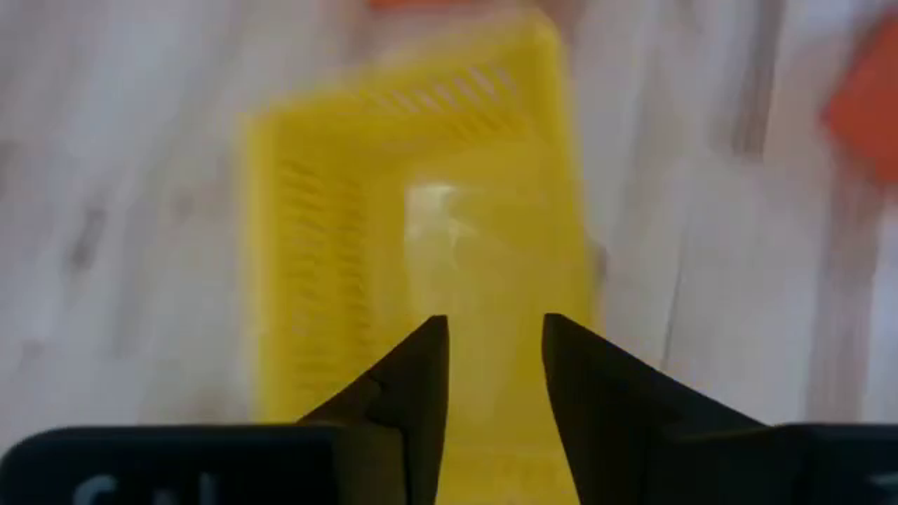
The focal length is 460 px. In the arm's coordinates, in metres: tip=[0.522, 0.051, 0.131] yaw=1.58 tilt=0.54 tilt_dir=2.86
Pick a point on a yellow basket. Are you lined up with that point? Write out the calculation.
Yellow basket: pixel (413, 177)
Spot straight below the gripper: (431, 336)
Error right in the picture: about -0.013 m
Error up in the picture: about 0.075 m
Picture right, in the arm's axes = (cos(yaw), sin(yaw)) = (cos(1.58), sin(1.58)) = (-0.009, 1.000)
Picture up, in the arm's axes = (-sin(yaw), cos(yaw)) = (-1.000, -0.009)
Move = error right * picture right + error up * picture up = -0.013 * (-0.009, 1.000) + 0.075 * (-1.000, -0.009) = (-0.075, -0.014) m
Goal = tip + move = (0.522, 0.051) + (-0.075, -0.014) = (0.447, 0.037) m
Distance to move = sqrt((-0.075)^2 + (-0.014)^2) = 0.076 m
Lined up (within 0.02 m)? 0.076 >= 0.02, so no
